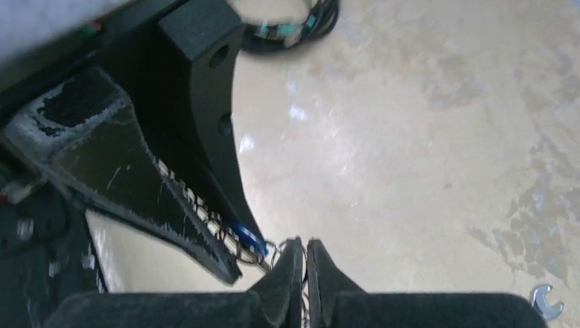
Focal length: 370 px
Operator: How far does the surface at (560, 101) lie from the point of view of this shot (cm)? Digits only.
Robot: 45.5
Operator: depth from camera for the surface at (376, 103)
In cm, please. Digits only.
Robot: 44.2
Operator: Tell me if the surface at (195, 118) is beyond 7cm from the camera. Answer yes or no.
Robot: yes
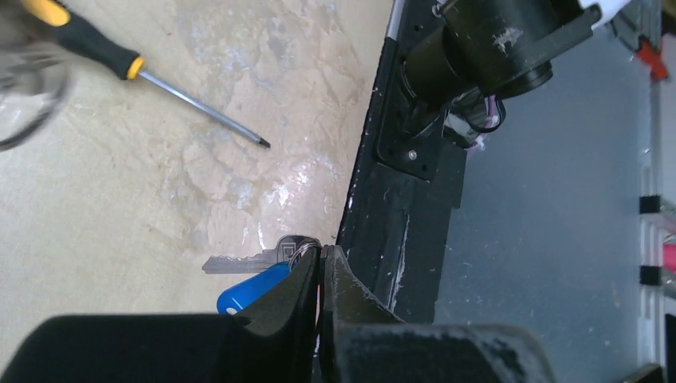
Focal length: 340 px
Operator: How far does the surface at (357, 234) lie from the point of view of this shot (cm)? Digits only.
Robot: 29.7
Operator: depth from camera for the surface at (241, 231)
In cm, please. Digits only.
Robot: 25.3
Operator: Tell me if the surface at (653, 205) is beyond 90cm from the camera. Answer yes or no.
Robot: no
